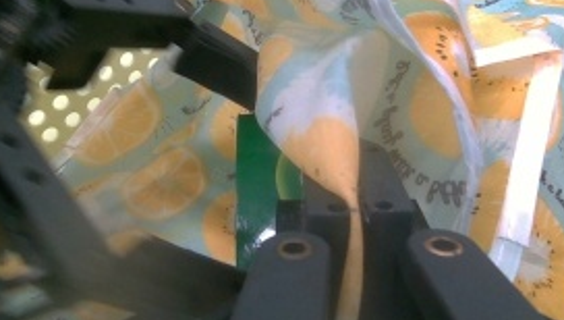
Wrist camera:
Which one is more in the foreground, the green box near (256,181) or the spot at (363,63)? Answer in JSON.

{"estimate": "spot at (363,63)"}

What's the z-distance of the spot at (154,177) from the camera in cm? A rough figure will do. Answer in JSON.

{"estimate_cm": 26}

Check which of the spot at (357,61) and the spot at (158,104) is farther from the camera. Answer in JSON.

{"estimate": "spot at (158,104)"}

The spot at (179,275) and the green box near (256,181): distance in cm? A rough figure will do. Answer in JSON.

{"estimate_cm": 5}

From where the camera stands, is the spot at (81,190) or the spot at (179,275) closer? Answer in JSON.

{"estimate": "spot at (179,275)"}

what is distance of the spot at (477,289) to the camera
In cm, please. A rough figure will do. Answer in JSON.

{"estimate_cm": 6}

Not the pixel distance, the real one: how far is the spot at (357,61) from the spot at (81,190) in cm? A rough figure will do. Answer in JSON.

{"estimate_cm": 21}

